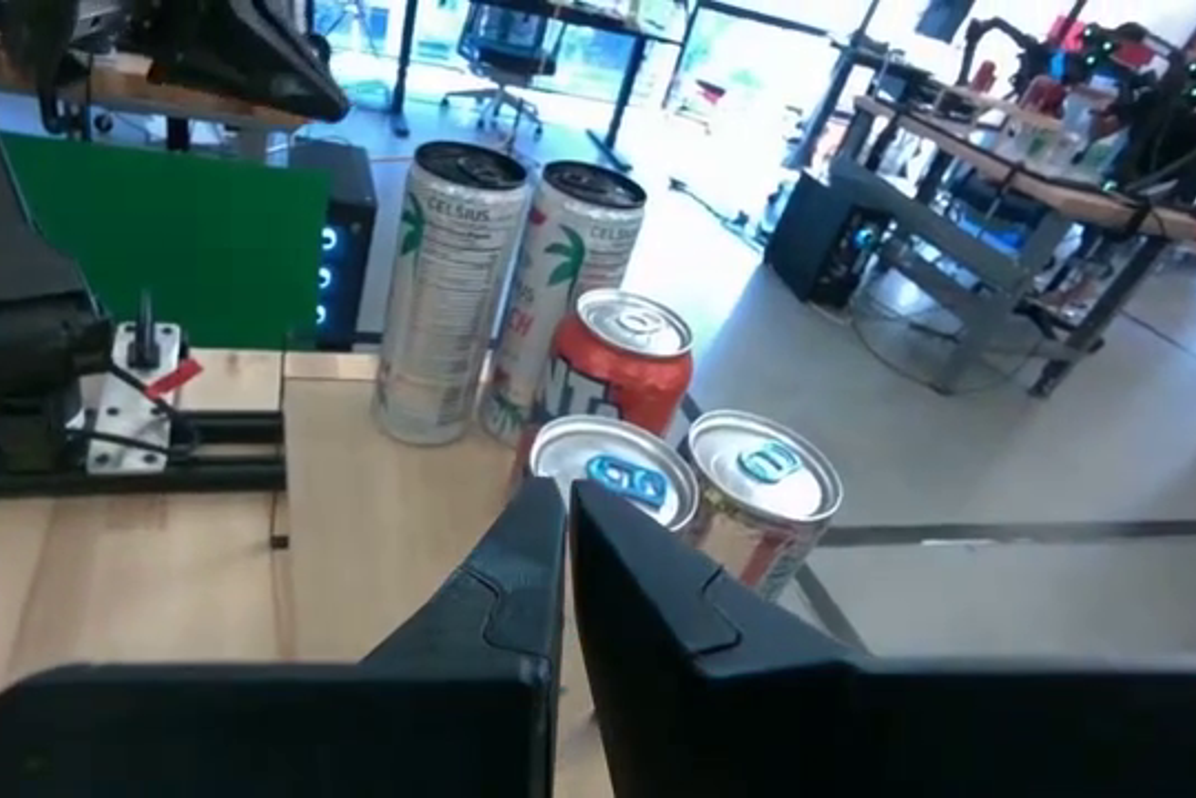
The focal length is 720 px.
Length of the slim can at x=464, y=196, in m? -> 0.159 meters.
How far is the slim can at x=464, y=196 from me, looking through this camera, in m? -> 0.320 meters.
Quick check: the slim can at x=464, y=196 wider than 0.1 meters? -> No.
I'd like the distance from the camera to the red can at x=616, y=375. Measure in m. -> 0.303 meters.
